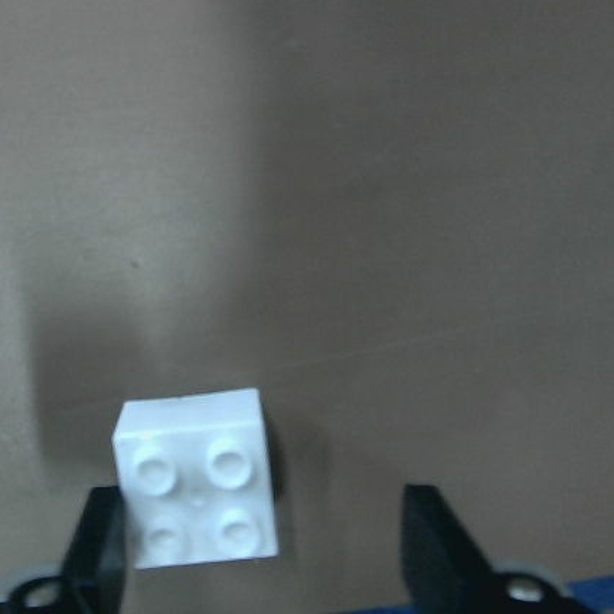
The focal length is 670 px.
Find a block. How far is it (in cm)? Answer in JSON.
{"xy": [192, 451], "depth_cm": 14.4}
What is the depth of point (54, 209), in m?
0.155
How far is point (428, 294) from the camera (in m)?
0.158
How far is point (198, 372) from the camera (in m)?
0.162
